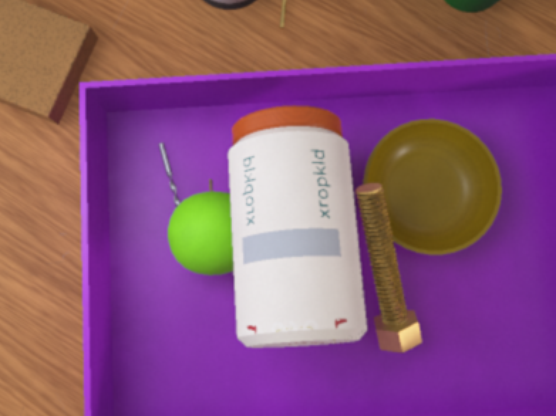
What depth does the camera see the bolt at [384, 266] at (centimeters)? 51.1
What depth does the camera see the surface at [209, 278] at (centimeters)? 55.9
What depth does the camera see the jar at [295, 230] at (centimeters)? 43.8
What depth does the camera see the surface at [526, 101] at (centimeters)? 58.1
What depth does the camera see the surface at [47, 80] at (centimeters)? 54.8
